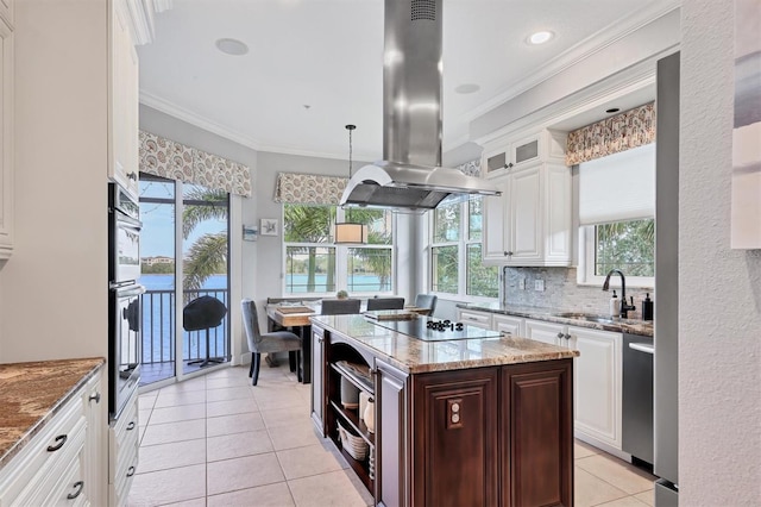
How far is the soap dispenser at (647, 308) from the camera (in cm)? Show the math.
Opposite edges: (647, 292), (647, 321)
Physical size ≈ 19.6 cm
Size in pixels = 321 − 292 = 29 px
Focal length ≈ 420 px
Depth = focal length × physical size ÷ size in pixels = 420 × 19.6 ÷ 29 = 283.9 cm
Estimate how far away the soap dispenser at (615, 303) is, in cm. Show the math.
Opposite edges: (614, 290), (614, 317)
Physical size ≈ 20.4 cm
Size in pixels = 317 − 290 = 27 px
Depth = focal length × physical size ÷ size in pixels = 420 × 20.4 ÷ 27 = 317.3 cm
